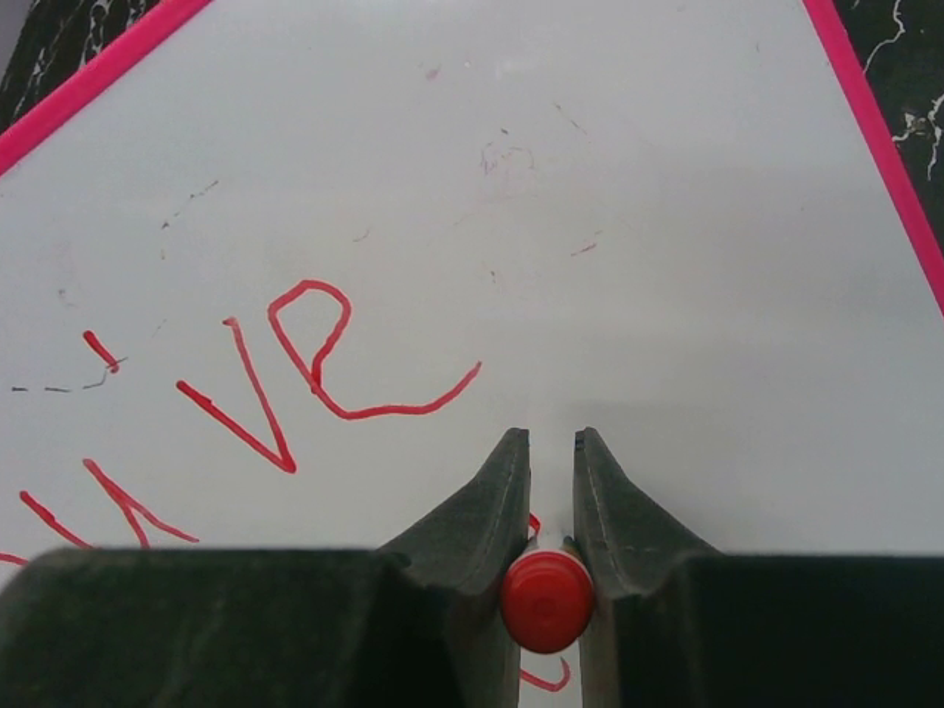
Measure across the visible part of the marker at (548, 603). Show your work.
Real size ≈ 1.3 cm
Opposite edges: (548, 549), (548, 654)
Apparent size = 654 - 549 = 105 px
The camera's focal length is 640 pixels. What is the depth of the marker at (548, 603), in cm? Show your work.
Distance from the camera = focal length * real size / apparent size = 640 * 1.3 / 105 = 7.9 cm
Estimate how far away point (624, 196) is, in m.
0.15
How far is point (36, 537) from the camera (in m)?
0.19
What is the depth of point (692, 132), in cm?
14.8
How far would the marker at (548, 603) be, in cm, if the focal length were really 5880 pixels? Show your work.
Distance from the camera = focal length * real size / apparent size = 5880 * 1.3 / 105 = 72.8 cm
